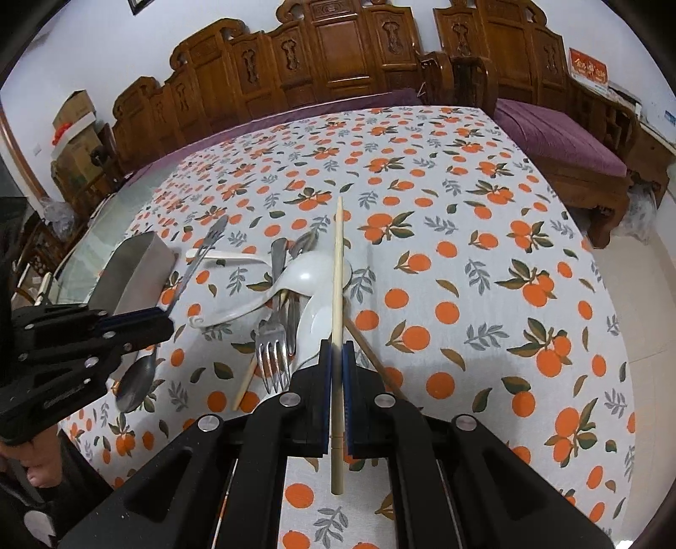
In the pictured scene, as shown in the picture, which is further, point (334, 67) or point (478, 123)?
point (334, 67)

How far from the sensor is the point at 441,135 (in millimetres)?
380

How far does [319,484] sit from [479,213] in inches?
11.95

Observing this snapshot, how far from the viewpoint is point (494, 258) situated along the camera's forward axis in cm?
21.9

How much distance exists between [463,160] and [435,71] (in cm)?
51.9

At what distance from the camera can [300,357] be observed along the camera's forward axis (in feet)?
0.676

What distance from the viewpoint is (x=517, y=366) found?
0.522 ft

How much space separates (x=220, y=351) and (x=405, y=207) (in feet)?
0.822

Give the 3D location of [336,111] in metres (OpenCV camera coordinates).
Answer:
(0.002, -0.681, 0.860)

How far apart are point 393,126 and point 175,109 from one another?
1.465 m

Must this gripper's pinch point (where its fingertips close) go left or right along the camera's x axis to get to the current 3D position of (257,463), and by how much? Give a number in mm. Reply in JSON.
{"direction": "left", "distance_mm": 21}

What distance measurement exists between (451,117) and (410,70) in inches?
28.40

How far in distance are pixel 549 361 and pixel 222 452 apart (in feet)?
0.742

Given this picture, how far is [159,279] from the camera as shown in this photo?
0.968 feet

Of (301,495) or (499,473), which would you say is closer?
(499,473)

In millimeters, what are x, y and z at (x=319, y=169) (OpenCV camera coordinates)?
(-26, -179, 375)

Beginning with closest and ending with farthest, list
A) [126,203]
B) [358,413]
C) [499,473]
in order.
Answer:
[499,473] → [358,413] → [126,203]

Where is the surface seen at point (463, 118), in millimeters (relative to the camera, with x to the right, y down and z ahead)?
(269, -352, 420)

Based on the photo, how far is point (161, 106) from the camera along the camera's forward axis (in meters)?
1.055

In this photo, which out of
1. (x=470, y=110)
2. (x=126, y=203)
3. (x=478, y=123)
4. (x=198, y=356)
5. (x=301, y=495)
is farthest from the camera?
(x=126, y=203)

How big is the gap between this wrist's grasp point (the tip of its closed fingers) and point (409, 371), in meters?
0.079

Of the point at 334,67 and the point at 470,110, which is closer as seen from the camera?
the point at 470,110

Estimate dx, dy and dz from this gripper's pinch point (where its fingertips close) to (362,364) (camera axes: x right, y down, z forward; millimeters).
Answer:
(19, 24, 64)

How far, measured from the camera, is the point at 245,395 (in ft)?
0.642

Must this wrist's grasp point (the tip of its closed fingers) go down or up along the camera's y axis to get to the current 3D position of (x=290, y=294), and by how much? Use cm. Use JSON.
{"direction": "up", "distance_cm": 2.8}

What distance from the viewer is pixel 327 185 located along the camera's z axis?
343 mm

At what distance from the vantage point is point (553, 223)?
225 millimetres
